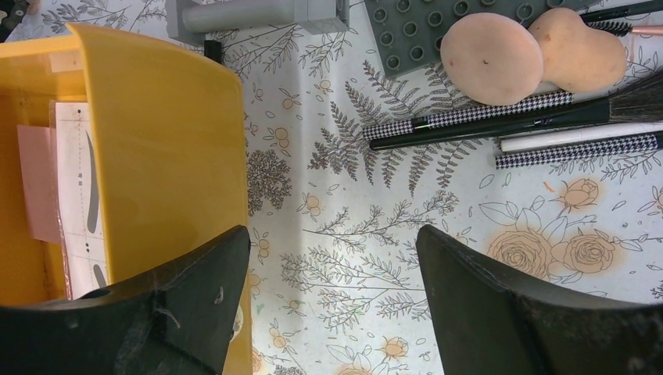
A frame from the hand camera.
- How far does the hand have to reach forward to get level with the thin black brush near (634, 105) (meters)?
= 0.076
